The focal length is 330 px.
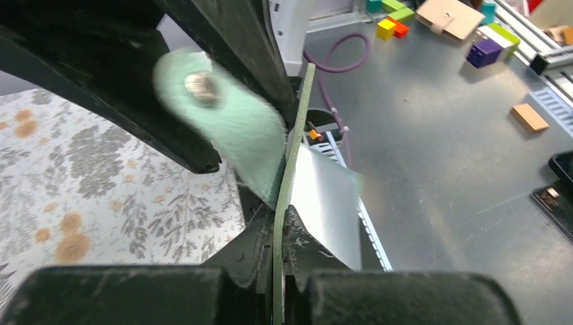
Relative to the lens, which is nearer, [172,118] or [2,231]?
[172,118]

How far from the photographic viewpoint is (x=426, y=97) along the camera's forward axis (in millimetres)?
554

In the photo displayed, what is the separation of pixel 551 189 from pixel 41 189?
28.98 inches

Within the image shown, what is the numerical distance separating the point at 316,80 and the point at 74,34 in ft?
1.667

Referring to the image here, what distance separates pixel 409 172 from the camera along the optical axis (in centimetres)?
47.2

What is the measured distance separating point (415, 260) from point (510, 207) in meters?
0.153

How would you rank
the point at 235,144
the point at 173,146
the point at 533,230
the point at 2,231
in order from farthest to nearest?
the point at 2,231 > the point at 533,230 > the point at 173,146 > the point at 235,144

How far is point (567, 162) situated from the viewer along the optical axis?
451mm

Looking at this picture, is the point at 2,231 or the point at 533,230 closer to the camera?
the point at 533,230

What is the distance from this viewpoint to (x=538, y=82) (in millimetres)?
561

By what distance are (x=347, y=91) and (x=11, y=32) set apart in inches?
20.29

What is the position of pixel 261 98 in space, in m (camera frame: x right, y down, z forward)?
(-0.008, -0.020, 0.106)

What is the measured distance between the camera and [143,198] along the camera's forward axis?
1.565 feet

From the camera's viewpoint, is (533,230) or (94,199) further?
(94,199)

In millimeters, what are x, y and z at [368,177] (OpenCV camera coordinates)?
(117, 22, 471)

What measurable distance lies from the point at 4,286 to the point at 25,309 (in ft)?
1.746

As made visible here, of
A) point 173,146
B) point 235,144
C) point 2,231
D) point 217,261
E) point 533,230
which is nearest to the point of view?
point 217,261

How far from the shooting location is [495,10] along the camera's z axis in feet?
2.152

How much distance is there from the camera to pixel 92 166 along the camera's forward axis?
0.519 meters

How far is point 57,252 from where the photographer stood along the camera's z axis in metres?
0.436

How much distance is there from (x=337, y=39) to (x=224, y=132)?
61.8cm

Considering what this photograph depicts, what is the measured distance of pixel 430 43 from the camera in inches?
25.07

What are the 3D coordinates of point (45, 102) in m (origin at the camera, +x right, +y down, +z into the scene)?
(-0.457, -0.113, 0.615)
